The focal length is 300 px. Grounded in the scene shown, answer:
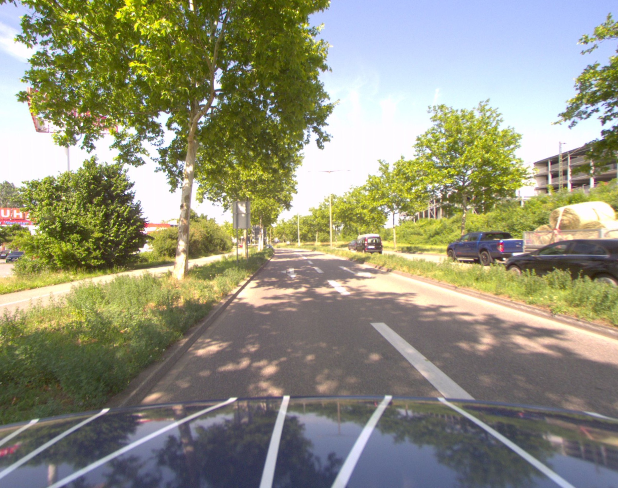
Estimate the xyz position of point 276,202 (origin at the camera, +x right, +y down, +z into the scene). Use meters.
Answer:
(-4.67, -5.77, 42.16)

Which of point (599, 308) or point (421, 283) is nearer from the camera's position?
point (599, 308)

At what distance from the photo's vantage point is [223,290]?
8.29 meters

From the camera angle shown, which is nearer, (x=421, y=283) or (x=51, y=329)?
(x=51, y=329)

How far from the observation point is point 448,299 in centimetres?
831

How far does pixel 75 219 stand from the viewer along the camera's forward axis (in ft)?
46.9

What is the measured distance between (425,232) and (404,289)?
2157 inches

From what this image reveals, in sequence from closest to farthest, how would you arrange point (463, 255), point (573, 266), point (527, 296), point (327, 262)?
point (527, 296)
point (573, 266)
point (463, 255)
point (327, 262)

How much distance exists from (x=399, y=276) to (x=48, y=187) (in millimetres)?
18859

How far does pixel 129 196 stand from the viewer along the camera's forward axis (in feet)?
61.6

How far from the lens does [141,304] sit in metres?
6.38

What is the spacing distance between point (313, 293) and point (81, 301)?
19.9ft

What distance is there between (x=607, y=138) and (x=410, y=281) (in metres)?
10.9

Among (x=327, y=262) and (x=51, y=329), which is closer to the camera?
(x=51, y=329)

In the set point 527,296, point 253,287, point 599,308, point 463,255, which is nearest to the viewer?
point 599,308

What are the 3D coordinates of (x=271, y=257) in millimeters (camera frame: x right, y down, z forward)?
(-3559, 1303, 27978)

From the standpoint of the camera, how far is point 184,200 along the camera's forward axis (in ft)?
32.9

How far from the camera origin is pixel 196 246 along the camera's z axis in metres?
33.0

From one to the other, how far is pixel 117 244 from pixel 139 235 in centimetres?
161

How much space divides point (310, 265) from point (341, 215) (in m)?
38.3

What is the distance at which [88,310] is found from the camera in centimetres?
521

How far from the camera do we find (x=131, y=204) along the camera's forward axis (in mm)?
17741

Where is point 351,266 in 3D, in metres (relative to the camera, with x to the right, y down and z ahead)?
(2.54, 1.35, 18.49)
